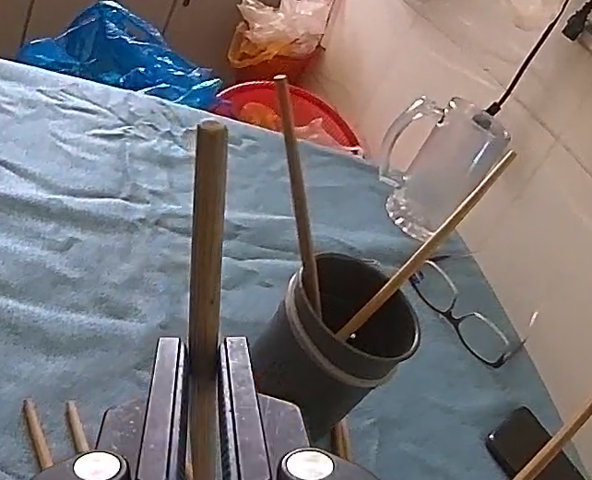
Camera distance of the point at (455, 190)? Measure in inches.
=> ~24.2 inches.
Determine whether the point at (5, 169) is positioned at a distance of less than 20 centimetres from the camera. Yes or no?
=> No.
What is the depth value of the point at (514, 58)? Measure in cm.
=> ~81.0 centimetres.
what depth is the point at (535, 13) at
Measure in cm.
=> ~72.2 centimetres.
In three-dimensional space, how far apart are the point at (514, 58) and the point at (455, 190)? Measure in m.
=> ~0.339 metres.
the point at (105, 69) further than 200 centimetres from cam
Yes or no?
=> No.
